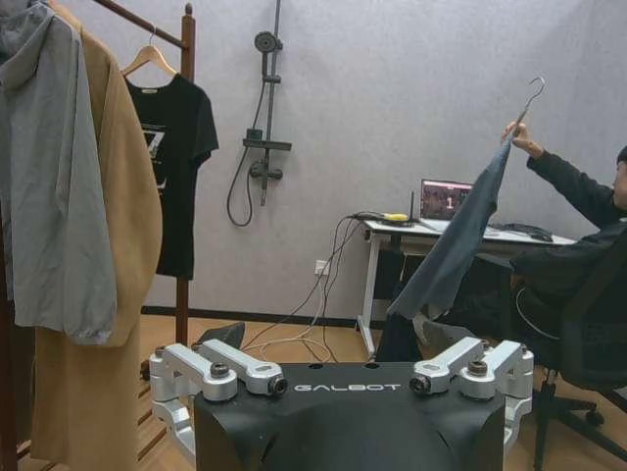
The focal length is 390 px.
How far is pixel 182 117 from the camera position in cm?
130.0

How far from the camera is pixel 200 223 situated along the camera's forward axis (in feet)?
7.661

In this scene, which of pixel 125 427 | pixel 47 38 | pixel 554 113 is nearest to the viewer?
pixel 47 38

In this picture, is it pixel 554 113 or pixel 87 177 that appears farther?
pixel 554 113

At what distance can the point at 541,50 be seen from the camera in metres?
2.272

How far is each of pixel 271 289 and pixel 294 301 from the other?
0.532 ft

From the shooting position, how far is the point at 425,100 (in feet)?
7.502

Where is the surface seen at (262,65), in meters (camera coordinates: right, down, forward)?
(-0.289, -0.959, 2.107)

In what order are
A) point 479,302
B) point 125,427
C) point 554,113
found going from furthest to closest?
1. point 554,113
2. point 479,302
3. point 125,427

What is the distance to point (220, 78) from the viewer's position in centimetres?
219.1

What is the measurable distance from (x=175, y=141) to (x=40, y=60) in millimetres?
595

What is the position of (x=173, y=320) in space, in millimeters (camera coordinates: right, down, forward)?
(-865, 488, 2369)

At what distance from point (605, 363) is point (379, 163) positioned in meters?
1.496

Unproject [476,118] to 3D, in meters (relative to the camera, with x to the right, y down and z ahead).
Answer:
(0.977, -0.740, 2.324)

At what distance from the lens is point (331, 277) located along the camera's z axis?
2442mm

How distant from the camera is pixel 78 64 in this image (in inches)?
28.84

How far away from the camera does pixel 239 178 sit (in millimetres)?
2299

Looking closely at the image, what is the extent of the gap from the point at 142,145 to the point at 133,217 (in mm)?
164

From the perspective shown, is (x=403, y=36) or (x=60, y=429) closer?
(x=60, y=429)

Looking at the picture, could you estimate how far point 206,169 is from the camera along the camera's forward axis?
226.2 cm

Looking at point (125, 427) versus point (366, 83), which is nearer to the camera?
point (125, 427)

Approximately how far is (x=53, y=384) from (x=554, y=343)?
1.599 m

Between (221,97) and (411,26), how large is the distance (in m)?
1.165
